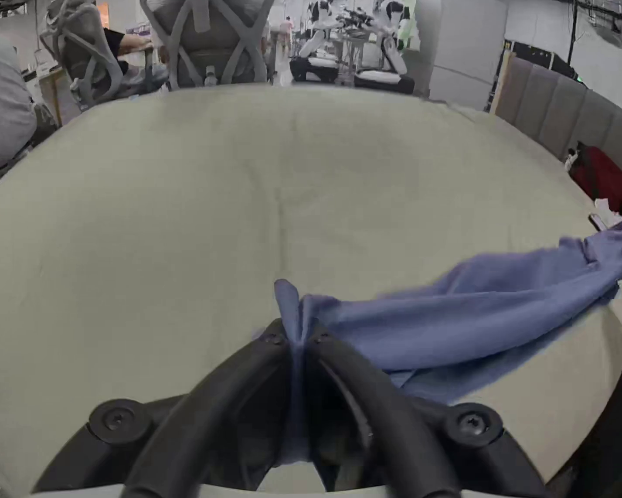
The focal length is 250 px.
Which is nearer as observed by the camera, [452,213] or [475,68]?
[452,213]

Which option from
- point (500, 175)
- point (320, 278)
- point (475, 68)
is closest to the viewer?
point (320, 278)

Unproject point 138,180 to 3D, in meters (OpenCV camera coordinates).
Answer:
(-0.259, -0.096, 0.302)

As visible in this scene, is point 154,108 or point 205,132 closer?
point 205,132

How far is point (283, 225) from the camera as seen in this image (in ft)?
0.87

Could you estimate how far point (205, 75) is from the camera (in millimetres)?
784

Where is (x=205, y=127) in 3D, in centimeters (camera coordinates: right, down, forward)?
(-22.5, -25.5, 45.0)

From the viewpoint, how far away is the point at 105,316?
0.537ft

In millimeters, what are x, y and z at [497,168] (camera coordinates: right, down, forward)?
(435, -167, 448)

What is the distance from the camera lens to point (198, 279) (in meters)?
0.21

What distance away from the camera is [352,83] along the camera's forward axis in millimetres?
2886

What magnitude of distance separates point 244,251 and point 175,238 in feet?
0.26

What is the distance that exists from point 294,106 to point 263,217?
46.1 centimetres

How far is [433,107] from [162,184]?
94.1 centimetres

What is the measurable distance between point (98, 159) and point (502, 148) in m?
1.03

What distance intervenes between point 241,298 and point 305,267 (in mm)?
64

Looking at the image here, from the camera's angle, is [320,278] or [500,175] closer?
[320,278]

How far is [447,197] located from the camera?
1.095 ft

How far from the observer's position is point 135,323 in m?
0.17

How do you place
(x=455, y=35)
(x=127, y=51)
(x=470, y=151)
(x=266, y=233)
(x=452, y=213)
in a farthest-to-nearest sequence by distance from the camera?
(x=455, y=35), (x=127, y=51), (x=470, y=151), (x=452, y=213), (x=266, y=233)

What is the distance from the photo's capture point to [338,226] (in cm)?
27.1

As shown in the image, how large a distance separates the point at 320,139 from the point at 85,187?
429 mm

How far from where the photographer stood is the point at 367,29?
2.02 metres
